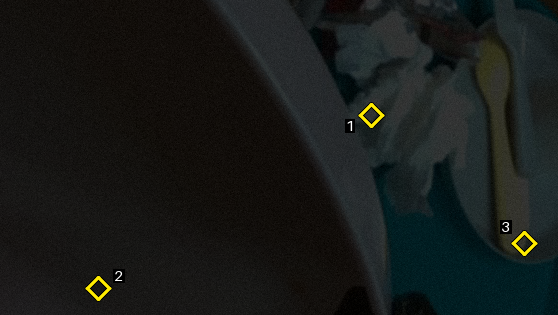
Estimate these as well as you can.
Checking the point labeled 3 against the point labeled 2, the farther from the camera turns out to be the point labeled 3.
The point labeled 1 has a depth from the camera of 35.5 cm.
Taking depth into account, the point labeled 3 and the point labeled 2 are 36.3 cm apart.
